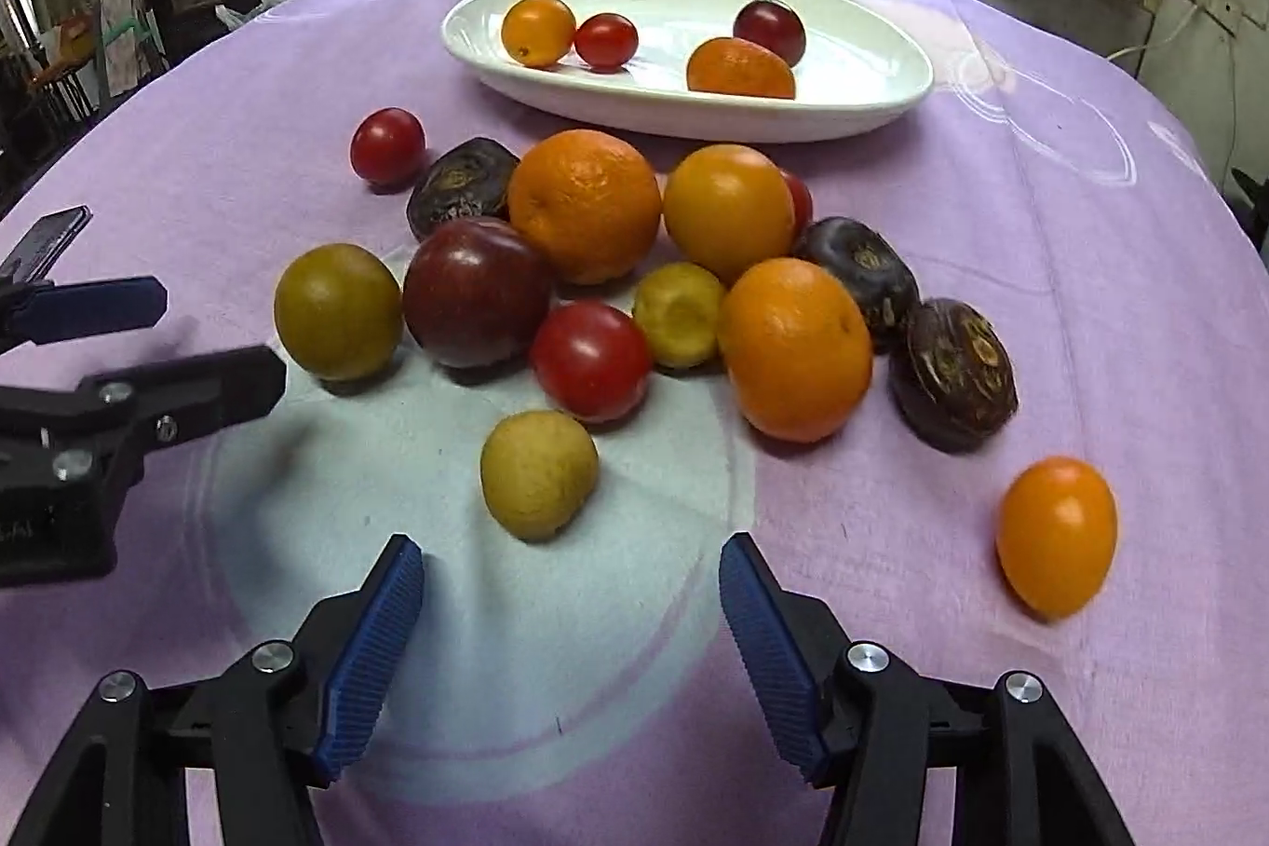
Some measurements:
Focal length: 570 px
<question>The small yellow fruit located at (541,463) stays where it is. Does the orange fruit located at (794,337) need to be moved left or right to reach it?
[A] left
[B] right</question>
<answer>A</answer>
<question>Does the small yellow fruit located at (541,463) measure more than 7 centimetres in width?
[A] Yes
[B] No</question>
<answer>B</answer>
